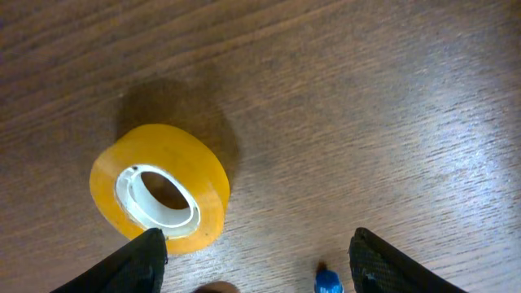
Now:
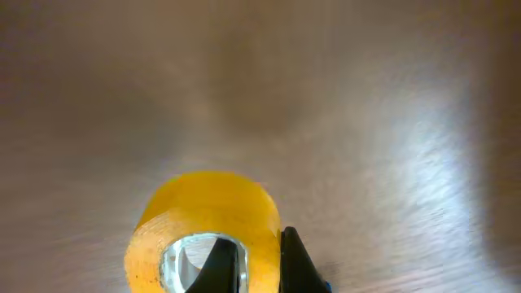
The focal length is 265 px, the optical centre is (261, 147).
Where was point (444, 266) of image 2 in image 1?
[482, 250]
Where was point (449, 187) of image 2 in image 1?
[487, 147]
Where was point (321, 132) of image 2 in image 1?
[311, 82]
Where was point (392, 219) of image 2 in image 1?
[412, 192]
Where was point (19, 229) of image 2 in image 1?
out of view
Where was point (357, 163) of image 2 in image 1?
[362, 121]
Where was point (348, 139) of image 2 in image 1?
[348, 89]
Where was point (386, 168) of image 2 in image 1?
[400, 126]
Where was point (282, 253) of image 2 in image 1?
on the gripper
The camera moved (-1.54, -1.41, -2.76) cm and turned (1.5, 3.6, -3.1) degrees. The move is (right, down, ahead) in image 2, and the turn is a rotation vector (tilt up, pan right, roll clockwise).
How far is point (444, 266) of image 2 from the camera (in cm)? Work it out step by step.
Match in image 1: (482, 250)
Lens distortion: small
Corrected for the turn = (482, 250) rotated by (-1.5, -3.6, 3.1) degrees = (452, 264)
Shift in x = 452 - 444 = 8 px, too small to triangulate
Depth ≈ 16.7 cm
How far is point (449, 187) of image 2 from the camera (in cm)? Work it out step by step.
Match in image 1: (487, 147)
Lens distortion: small
Corrected for the turn = (487, 147) rotated by (-1.5, -3.6, 3.1) degrees = (459, 165)
Shift in y = 165 - 187 = -22 px
Pixels from centre = 165 - 147 = 18 px
Depth = (focal length * move down - pixels from centre * move ahead) / shift = (265 * (-1.41) - 18 * (-2.76)) / (-22) = (-373.65 - (-49.68)) / (-22) = -323.97 / (-22) = 14.7 cm
